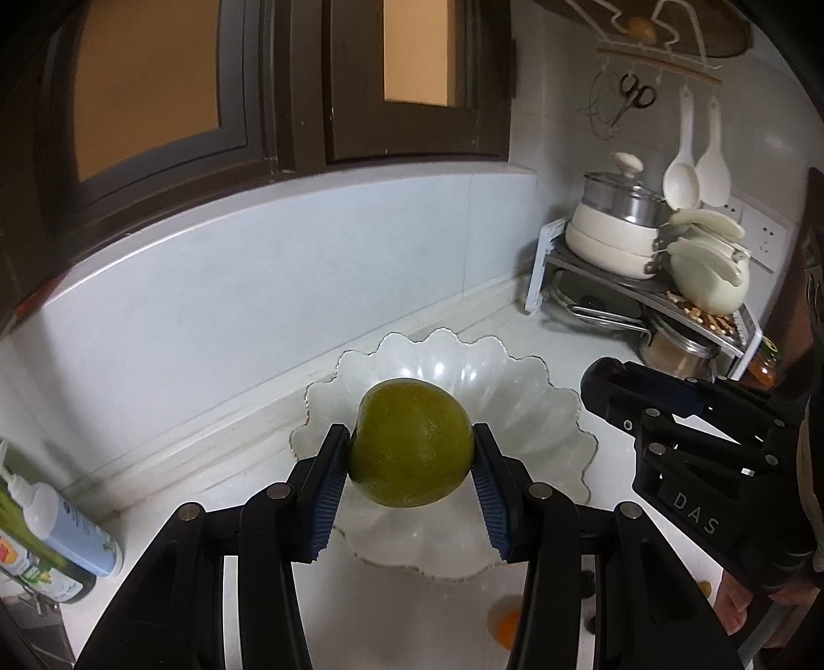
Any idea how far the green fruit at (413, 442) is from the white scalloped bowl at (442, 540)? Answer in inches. 7.9 in
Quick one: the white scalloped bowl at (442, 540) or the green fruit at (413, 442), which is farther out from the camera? the white scalloped bowl
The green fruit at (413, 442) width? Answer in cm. 4.0 cm
